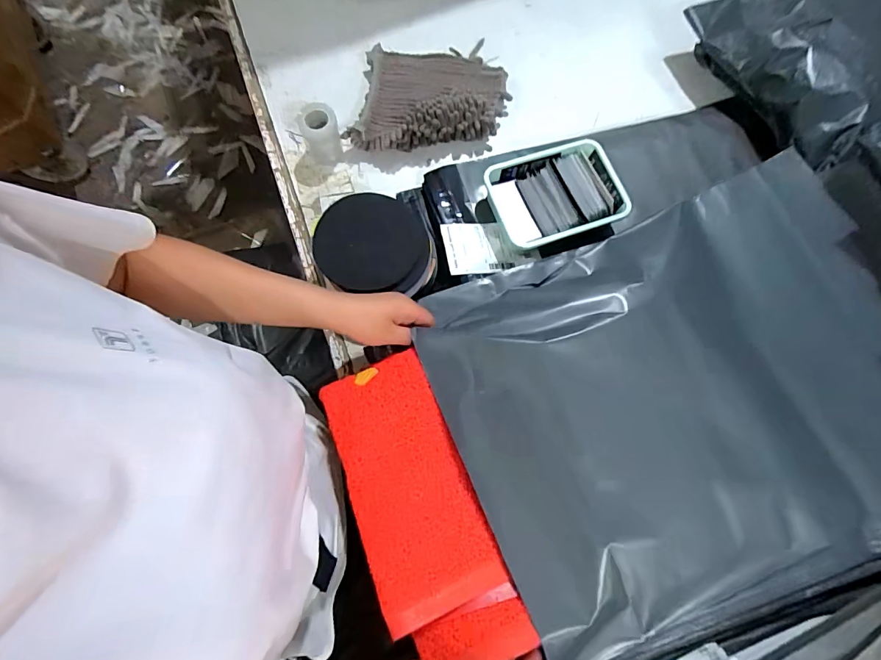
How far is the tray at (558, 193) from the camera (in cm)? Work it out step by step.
Opposite edges: (494, 215), (617, 175)
Physical size ≈ 17.6 cm
Apparent size = √((617 − 494)² + (215 − 175)²) = 129 px
Focal length ≈ 420 px
Distance from the camera = focal length × physical size ÷ apparent size = 420 × 17.6 ÷ 129 = 57.3 cm
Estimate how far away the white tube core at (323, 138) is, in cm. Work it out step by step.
Opposite edges: (313, 102), (327, 166)
Physical size ≈ 9.1 cm
Apparent size = √((327 − 313)² + (166 − 102)²) = 66 px
Distance from the camera = focal length × physical size ÷ apparent size = 420 × 9.1 ÷ 66 = 57.9 cm
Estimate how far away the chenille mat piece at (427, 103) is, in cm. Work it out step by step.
Opposite edges: (363, 103), (511, 98)
Physical size ≈ 22.3 cm
Apparent size = √((511 − 363)² + (103 − 98)²) = 148 px
Distance from the camera = focal length × physical size ÷ apparent size = 420 × 22.3 ÷ 148 = 63.3 cm
